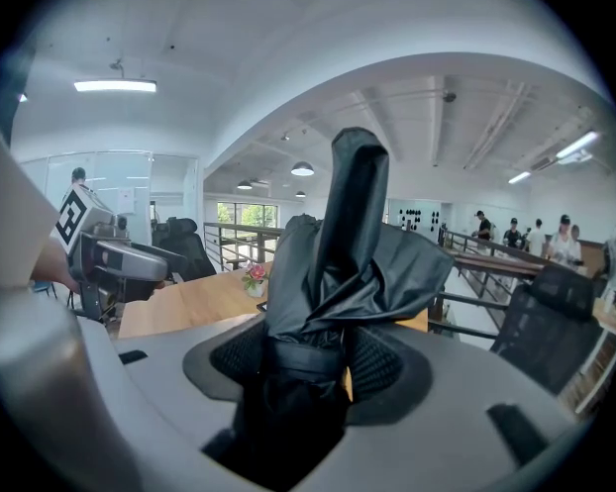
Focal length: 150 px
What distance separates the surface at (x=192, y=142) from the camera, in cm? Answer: 214.4
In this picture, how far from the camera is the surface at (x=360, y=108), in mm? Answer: 2374
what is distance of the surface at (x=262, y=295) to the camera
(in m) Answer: 0.622
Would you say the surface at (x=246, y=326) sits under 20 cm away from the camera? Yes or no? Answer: yes
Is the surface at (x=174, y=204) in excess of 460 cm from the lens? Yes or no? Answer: no
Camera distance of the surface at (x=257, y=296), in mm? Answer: 599
